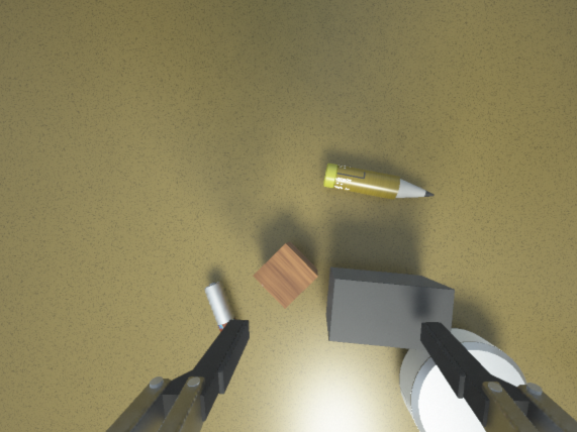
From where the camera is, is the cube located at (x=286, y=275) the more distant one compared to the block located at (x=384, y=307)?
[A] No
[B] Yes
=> B
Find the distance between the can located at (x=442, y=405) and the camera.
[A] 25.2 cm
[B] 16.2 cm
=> B
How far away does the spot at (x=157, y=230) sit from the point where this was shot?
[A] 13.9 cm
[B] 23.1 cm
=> B
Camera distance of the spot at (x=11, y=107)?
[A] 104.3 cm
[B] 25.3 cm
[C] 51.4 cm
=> B
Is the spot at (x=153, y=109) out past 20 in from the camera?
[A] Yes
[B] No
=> B
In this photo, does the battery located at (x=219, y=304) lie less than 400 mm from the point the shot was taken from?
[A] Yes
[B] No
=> A
